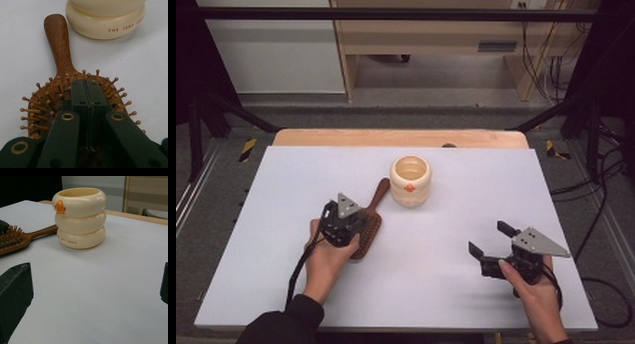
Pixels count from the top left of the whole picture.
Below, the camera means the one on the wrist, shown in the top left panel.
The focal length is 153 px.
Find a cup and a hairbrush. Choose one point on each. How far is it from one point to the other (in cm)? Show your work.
Cup: pixel (105, 21), depth ≈ 16.8 cm
Hairbrush: pixel (57, 45), depth ≈ 17.4 cm
Gap in the image plane ≈ 5.9 cm
Depth gap = 17.4 - 16.8 = 0.6 cm
Distance = sqrt(gap in the image plane^2 + depth gap^2) = sqrt(5.9^2 + 0.6^2) = 5.9 cm
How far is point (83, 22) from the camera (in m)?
0.18
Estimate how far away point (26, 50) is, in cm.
19.7
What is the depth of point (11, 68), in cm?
18.1
